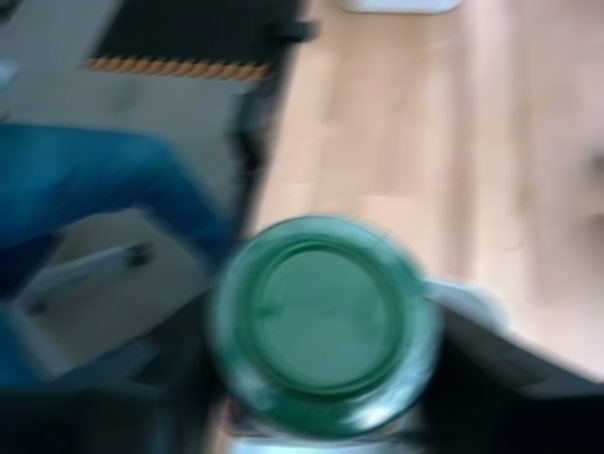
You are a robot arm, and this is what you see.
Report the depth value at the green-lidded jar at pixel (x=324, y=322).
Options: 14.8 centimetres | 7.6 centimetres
7.6 centimetres
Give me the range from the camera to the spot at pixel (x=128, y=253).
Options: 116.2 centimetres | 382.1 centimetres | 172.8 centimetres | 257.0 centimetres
116.2 centimetres
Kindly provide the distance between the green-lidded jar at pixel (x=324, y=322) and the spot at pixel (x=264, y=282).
1.4 centimetres
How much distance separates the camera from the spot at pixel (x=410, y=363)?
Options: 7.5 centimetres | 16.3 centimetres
7.5 centimetres
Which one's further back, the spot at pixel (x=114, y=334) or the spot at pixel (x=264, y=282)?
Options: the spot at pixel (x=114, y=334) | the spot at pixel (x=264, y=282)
the spot at pixel (x=114, y=334)
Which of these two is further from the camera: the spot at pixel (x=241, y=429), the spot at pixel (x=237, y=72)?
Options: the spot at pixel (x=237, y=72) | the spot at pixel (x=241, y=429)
the spot at pixel (x=237, y=72)
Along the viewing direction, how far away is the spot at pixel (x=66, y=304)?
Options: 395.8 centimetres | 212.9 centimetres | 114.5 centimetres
114.5 centimetres
